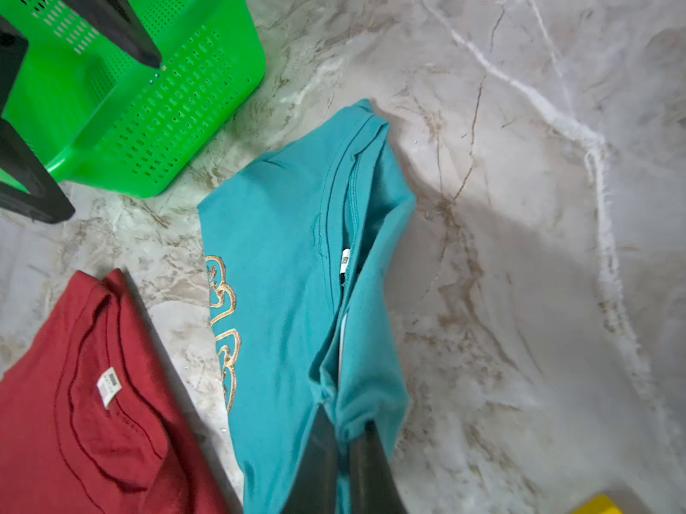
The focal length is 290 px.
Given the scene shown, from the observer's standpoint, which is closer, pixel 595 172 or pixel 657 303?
pixel 657 303

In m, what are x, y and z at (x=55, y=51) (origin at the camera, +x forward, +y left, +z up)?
(0.378, 0.377, 0.252)

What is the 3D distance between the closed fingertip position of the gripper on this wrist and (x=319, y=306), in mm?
105

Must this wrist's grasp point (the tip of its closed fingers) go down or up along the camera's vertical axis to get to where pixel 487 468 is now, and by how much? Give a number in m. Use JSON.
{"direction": "down", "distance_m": 0.061}

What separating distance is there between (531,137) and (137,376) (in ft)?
1.144

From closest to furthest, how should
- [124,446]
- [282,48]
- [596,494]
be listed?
[596,494] → [124,446] → [282,48]

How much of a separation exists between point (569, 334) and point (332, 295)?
141mm

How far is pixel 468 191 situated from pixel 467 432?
14.5 cm

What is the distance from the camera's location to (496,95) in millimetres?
216

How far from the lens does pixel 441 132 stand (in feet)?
0.729

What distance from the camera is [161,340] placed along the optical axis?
0.852 feet

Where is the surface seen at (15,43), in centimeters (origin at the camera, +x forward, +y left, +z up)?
(14.8, 16.8, 10.3)

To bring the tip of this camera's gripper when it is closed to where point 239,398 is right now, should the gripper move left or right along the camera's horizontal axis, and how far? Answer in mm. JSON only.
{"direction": "left", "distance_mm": 74}

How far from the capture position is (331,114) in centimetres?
26.2

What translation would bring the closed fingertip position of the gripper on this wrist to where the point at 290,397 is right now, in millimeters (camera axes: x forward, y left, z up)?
(93, 35, -35)

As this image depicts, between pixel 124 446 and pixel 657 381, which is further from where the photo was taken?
pixel 124 446

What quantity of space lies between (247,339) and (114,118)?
7.14 inches

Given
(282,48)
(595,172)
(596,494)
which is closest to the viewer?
(596,494)

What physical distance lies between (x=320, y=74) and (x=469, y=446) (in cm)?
30.5

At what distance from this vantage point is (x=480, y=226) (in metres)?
0.196

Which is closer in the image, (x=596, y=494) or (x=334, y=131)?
(x=596, y=494)

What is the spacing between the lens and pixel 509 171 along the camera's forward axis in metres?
0.198

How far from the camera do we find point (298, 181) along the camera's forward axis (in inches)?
9.22

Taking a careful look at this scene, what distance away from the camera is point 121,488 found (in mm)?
219

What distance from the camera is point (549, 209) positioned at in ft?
0.605

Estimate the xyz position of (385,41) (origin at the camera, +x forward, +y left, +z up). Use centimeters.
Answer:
(26.3, -3.9, 18.5)

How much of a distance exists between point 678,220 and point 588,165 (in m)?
0.053
